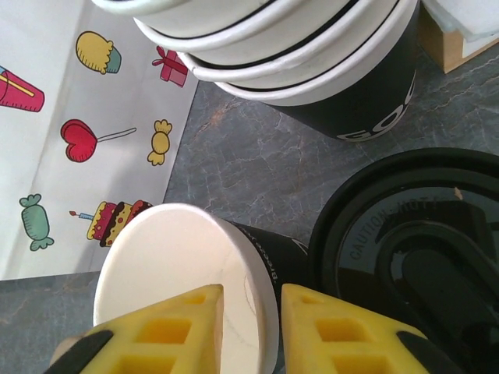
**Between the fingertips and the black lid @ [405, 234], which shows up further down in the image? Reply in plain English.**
The fingertips are further down in the image.

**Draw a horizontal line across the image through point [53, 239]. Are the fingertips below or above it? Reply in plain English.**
The fingertips appear below point [53, 239] in the image.

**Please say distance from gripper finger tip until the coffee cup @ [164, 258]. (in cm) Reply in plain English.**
Measured at the fingertips, my distance to the coffee cup @ [164, 258] is 6.5 centimeters.

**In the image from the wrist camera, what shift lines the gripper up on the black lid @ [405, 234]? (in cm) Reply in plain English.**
Centering the claw on the black lid @ [405, 234] means moving it 4.8 centimeters right and 1.6 centimeters up.

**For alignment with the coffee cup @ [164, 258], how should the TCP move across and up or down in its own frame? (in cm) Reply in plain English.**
The alignment correction needed for the coffee cup @ [164, 258] in the end effector's frame is 4.2 centimeters left and 2.1 centimeters down.

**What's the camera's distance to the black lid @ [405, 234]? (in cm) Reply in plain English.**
Along the camera's viewing axis, the black lid @ [405, 234] is 9.6 centimeters out.

